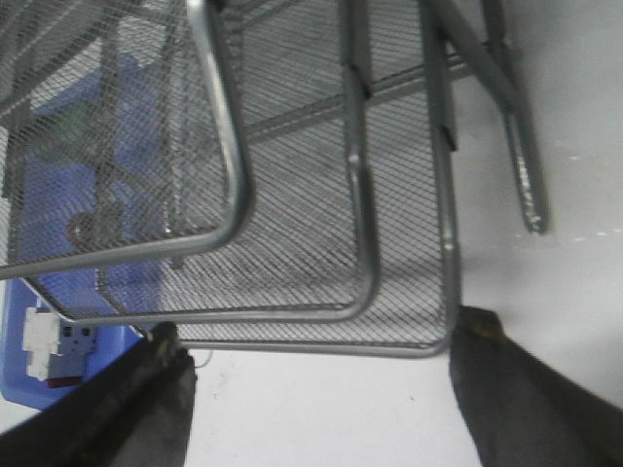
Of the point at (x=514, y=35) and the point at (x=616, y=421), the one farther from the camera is the point at (x=514, y=35).
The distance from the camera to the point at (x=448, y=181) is 184 millimetres.
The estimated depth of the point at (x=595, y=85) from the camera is 223 millimetres.
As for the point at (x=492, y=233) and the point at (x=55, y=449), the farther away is the point at (x=492, y=233).
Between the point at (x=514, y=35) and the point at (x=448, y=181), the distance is 118 millimetres.
